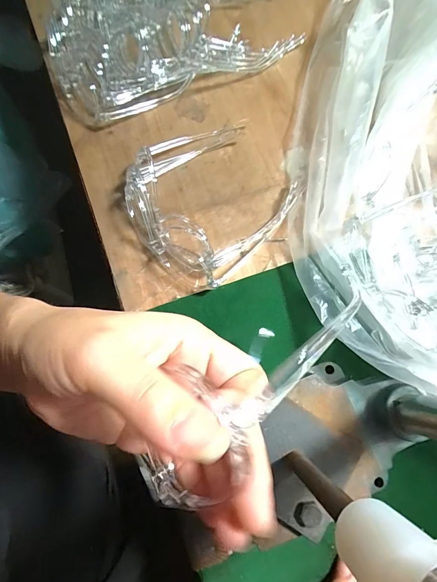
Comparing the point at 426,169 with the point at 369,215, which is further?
the point at 426,169

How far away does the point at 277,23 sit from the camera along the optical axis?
440 mm

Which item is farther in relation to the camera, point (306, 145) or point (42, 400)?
point (306, 145)

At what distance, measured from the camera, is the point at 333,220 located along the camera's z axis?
31.8 centimetres

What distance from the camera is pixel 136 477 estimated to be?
39.5 cm

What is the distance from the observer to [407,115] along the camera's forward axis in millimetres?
341

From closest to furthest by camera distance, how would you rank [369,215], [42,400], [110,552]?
[42,400], [369,215], [110,552]

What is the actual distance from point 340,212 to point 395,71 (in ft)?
0.550

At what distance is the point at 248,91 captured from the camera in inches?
15.70

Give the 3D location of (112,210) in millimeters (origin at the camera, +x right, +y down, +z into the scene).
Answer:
(-117, -89, 359)

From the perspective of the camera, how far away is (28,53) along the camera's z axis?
0.580 metres

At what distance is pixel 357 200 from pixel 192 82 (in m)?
0.245

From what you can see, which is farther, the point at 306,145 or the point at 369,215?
the point at 306,145

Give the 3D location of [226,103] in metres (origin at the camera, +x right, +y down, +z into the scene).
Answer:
(0.009, -0.224, 0.390)

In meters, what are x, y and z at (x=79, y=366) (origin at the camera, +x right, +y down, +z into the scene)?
(-0.046, 0.025, 0.108)

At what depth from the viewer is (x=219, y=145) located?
1.229 feet

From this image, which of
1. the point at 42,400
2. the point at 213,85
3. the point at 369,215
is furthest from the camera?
the point at 213,85

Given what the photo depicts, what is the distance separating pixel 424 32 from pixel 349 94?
0.290 ft

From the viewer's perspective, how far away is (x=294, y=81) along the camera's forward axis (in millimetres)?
404

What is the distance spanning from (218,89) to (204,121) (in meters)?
0.052

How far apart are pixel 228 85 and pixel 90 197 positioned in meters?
0.217

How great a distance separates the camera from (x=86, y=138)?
1.235 feet

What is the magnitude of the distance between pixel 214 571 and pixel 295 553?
0.228ft
